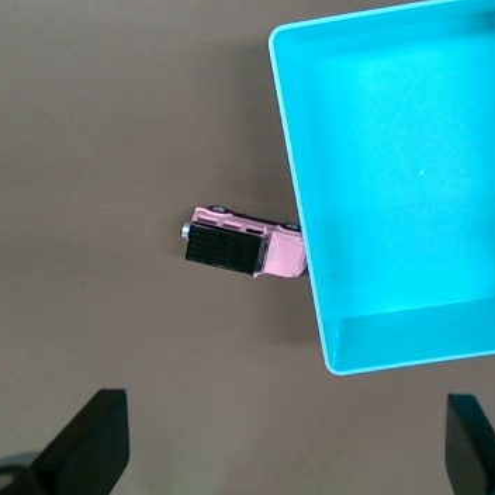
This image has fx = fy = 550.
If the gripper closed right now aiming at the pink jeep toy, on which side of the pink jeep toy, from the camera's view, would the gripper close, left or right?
Right
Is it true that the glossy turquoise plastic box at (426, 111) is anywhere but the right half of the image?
No
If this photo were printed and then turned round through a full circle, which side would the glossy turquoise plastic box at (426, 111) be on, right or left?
Right
